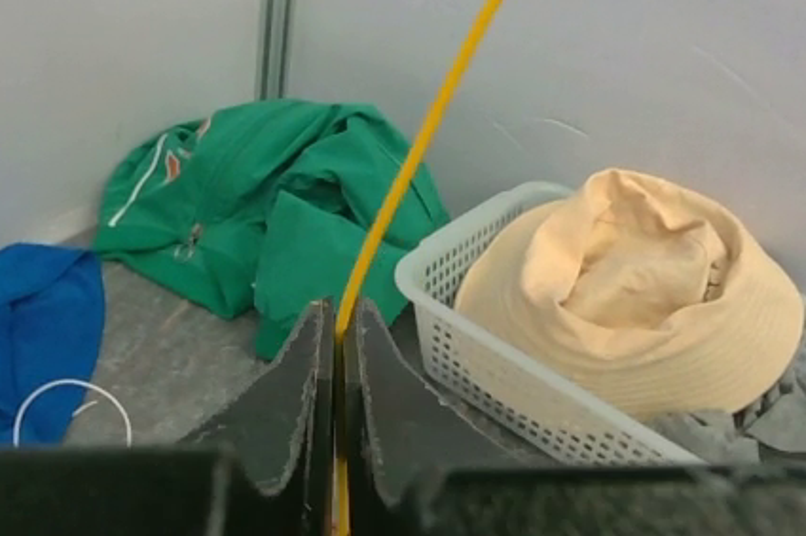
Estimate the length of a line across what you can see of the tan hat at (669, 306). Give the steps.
Physical size ~ 23.9 cm
Endpoints: (520, 218), (781, 372)
Apparent size = sqrt((781 - 520)**2 + (372 - 218)**2) = 303 px
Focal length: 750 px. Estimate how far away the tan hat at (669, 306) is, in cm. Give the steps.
Distance = focal length * physical size / apparent size = 750 * 23.9 / 303 = 59.2 cm
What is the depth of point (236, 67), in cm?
87.1
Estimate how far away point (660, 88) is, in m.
0.654
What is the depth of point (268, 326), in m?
0.614
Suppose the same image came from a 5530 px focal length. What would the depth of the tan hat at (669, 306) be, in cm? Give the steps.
Distance = focal length * physical size / apparent size = 5530 * 23.9 / 303 = 436.2 cm
